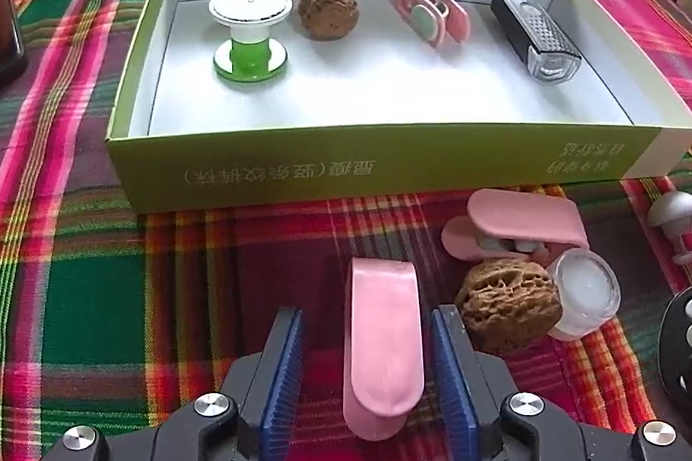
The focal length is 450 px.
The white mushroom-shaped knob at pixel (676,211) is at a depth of 0.153 m.
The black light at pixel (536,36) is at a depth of 0.204 m.
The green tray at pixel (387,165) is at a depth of 0.143 m.
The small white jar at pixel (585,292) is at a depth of 0.129 m.
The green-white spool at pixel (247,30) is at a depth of 0.165 m.
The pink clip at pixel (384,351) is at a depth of 0.104 m.
